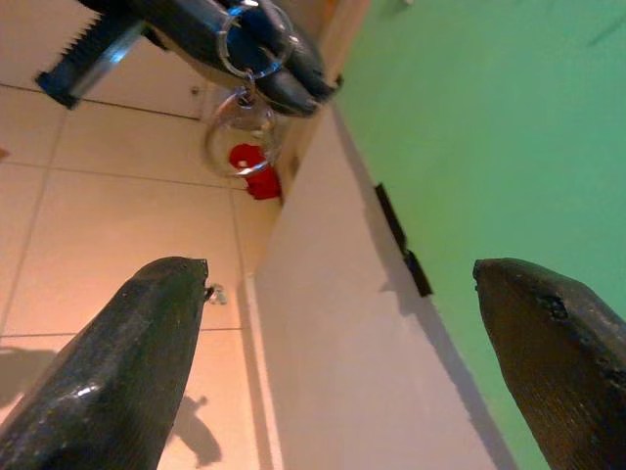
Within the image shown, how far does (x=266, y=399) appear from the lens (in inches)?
33.05

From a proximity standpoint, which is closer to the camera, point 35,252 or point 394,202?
point 394,202

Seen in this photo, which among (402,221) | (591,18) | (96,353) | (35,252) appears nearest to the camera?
(96,353)

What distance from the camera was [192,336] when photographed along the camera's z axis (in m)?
0.091

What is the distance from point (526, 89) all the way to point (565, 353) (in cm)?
33.6

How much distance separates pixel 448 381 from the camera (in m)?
0.388

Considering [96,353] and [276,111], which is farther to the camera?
[276,111]

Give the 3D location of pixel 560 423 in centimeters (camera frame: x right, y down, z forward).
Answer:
(4.5, 3.5, 6.8)

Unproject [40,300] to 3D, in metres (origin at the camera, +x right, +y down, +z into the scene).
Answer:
(-0.619, 0.170, 0.917)

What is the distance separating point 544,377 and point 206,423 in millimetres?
910

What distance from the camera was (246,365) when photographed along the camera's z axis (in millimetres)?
944

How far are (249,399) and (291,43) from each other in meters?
0.919

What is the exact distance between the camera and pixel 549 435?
7.2 centimetres

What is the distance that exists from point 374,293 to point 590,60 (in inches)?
13.42

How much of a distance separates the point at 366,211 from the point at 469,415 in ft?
0.955

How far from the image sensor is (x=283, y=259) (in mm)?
863

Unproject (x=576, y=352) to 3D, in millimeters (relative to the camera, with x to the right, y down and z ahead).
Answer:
(45, 21, 64)

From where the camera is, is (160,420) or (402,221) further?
(402,221)

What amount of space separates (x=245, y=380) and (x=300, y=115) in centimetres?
90.8

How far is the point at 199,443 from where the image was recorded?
0.821 metres

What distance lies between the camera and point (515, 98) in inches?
13.54

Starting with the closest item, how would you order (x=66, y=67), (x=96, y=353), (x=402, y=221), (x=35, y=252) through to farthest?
(x=96, y=353) < (x=66, y=67) < (x=402, y=221) < (x=35, y=252)

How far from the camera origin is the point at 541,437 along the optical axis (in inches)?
2.92
